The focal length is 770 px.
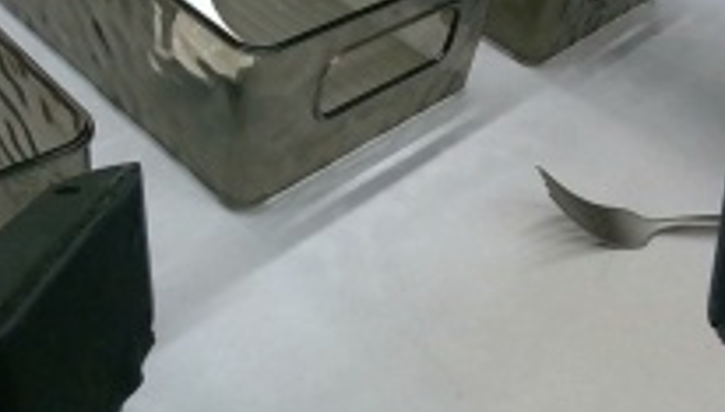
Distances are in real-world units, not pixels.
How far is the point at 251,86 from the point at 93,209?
0.173 m

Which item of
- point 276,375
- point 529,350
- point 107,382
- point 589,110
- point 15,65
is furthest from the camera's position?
point 589,110

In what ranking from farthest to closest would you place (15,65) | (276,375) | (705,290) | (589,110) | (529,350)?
(589,110)
(705,290)
(529,350)
(276,375)
(15,65)

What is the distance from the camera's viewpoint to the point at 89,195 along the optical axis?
0.090 meters

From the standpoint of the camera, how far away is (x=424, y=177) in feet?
1.083

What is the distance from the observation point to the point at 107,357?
0.087 metres

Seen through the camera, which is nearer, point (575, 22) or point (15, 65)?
point (15, 65)

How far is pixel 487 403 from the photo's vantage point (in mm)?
256

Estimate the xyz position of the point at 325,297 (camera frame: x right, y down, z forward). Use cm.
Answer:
(-1.3, 3.2, 27.6)

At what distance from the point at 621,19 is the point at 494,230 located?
0.724ft

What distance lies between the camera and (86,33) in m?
0.318

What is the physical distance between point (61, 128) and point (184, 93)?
0.067m

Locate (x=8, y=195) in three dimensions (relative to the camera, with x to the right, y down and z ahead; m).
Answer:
(-0.090, -0.003, 0.195)

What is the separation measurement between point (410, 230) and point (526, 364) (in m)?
0.070

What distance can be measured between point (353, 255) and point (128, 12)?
12.5 cm

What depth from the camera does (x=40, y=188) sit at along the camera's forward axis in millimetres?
202

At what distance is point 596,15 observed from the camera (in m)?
0.428

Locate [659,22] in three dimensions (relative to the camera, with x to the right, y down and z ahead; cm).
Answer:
(18.6, -11.5, 46.8)

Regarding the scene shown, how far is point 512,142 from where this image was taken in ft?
1.173

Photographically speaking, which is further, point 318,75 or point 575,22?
point 575,22

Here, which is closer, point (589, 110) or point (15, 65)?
point (15, 65)

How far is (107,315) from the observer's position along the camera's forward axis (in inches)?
3.42

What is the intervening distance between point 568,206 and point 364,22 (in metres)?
0.120
